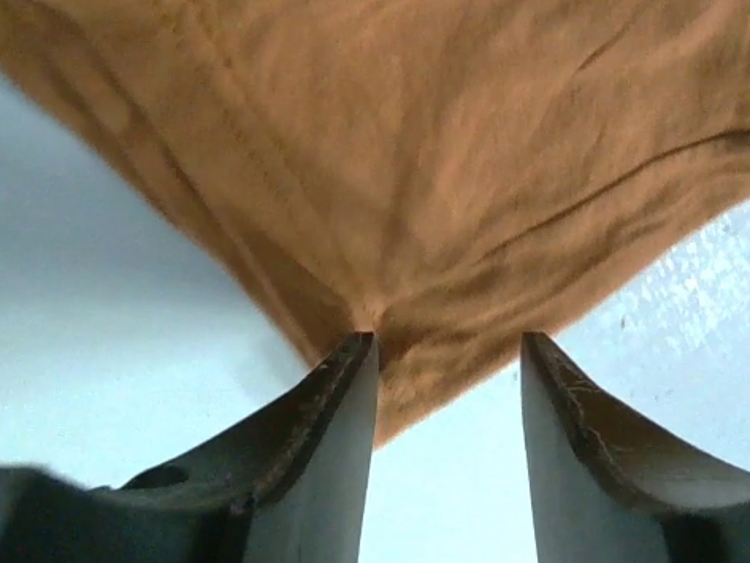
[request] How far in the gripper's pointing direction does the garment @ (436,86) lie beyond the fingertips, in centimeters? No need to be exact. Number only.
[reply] 3
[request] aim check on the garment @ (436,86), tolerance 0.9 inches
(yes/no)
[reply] no
